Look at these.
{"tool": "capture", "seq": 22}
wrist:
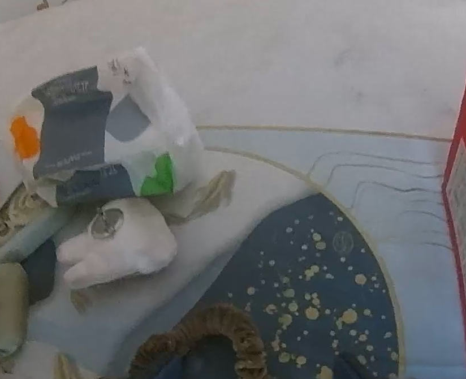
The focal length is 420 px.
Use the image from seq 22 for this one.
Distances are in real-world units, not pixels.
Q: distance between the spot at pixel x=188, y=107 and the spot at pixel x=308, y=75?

The vector from the spot at pixel x=188, y=107 to the spot at pixel x=308, y=75 has a length of 9.2 centimeters.

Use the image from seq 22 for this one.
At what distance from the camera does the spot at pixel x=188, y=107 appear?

In camera coordinates, the spot at pixel x=188, y=107 has a depth of 29.9 centimeters.

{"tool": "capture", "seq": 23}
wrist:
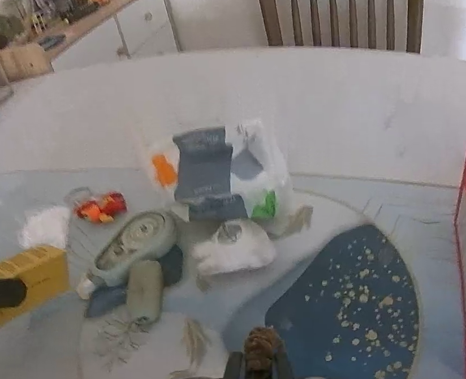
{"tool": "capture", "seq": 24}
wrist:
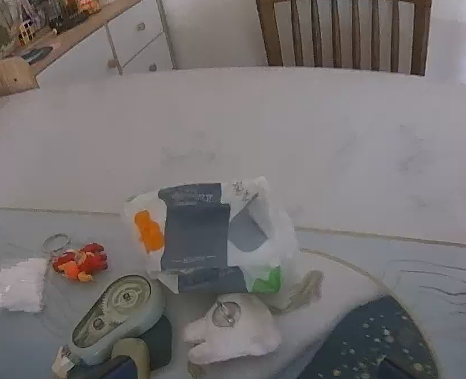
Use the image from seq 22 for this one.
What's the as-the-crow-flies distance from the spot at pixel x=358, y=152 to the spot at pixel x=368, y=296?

The spot at pixel x=368, y=296 lies at a distance from the spot at pixel x=358, y=152 of about 9.7 centimeters.

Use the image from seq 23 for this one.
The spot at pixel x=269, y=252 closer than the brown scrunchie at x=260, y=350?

No

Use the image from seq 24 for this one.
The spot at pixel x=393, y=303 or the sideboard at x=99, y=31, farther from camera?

Ranking the spot at pixel x=393, y=303 and the sideboard at x=99, y=31 by depth, the farther comes out as the sideboard at x=99, y=31.

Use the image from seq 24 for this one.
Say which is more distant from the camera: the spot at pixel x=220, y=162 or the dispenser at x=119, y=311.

Between the dispenser at x=119, y=311 and the spot at pixel x=220, y=162, the one that lies farther from the camera is the spot at pixel x=220, y=162.

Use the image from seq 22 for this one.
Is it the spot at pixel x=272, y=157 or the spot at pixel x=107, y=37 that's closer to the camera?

Of the spot at pixel x=272, y=157 and the spot at pixel x=107, y=37, the camera is closer to the spot at pixel x=272, y=157.

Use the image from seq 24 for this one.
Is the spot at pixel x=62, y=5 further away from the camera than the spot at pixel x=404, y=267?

Yes

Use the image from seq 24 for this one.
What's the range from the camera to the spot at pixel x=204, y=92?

The camera sees the spot at pixel x=204, y=92 at a depth of 54.5 centimeters.

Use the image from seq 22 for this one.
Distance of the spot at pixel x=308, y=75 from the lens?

Along the camera's viewing axis, the spot at pixel x=308, y=75 is 30.8 centimeters out.

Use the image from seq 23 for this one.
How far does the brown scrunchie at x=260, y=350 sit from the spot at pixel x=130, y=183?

Going straight from the spot at pixel x=130, y=183 to the brown scrunchie at x=260, y=350 covers 32.0 centimeters.

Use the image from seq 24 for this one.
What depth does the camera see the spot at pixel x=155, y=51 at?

The range from the camera to the spot at pixel x=155, y=51 is 121.9 centimeters.

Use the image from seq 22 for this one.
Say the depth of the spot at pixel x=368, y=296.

The distance between the lens and the spot at pixel x=368, y=296 is 17.9 centimeters.

